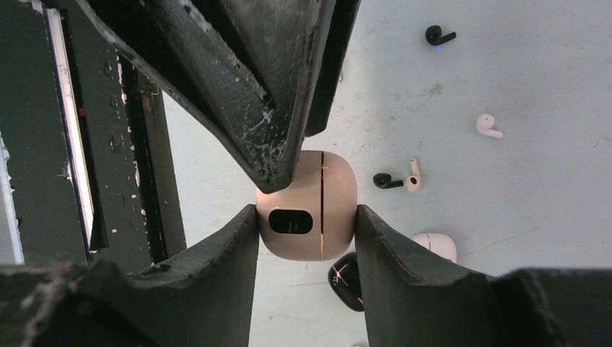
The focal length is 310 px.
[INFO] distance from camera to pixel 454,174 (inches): 12
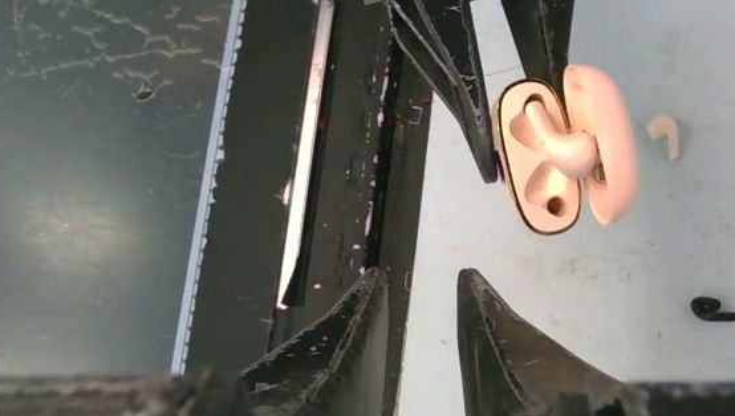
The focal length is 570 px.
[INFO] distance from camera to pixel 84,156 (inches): 18
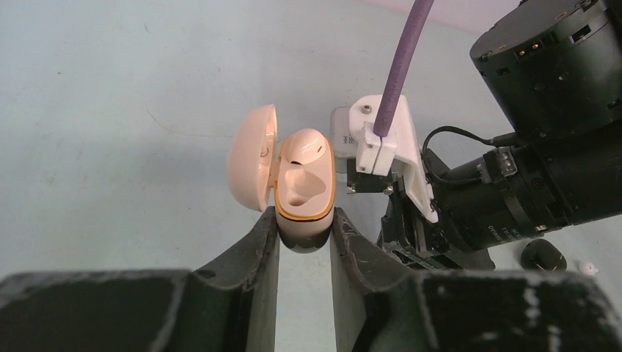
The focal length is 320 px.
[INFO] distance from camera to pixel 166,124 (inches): 13
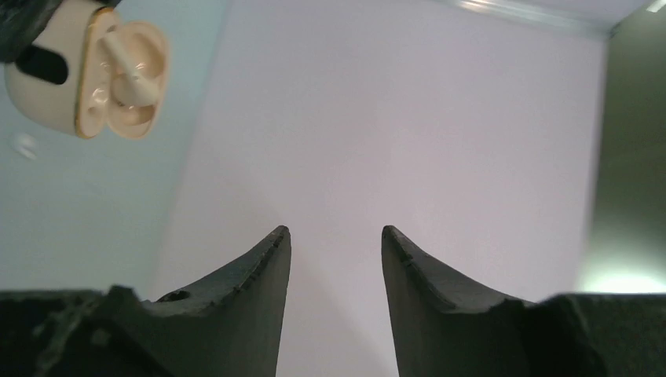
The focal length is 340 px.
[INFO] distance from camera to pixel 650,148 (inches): 39
